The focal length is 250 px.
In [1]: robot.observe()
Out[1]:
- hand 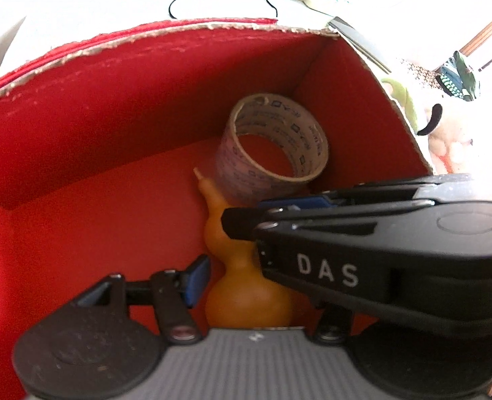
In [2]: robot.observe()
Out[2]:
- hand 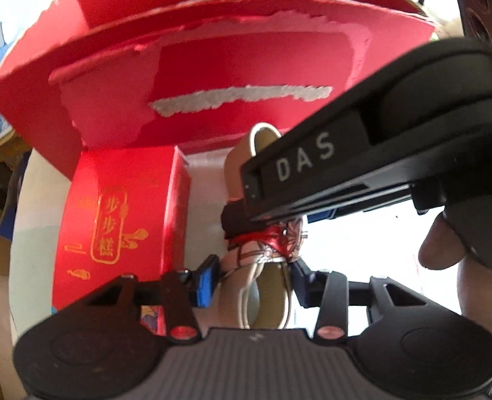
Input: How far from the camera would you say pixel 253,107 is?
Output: Roughly 15.3 centimeters
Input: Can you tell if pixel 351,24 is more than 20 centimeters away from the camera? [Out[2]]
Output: No
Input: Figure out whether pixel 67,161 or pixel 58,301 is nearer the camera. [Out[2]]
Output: Pixel 58,301
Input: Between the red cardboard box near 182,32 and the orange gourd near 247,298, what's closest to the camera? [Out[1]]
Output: The red cardboard box
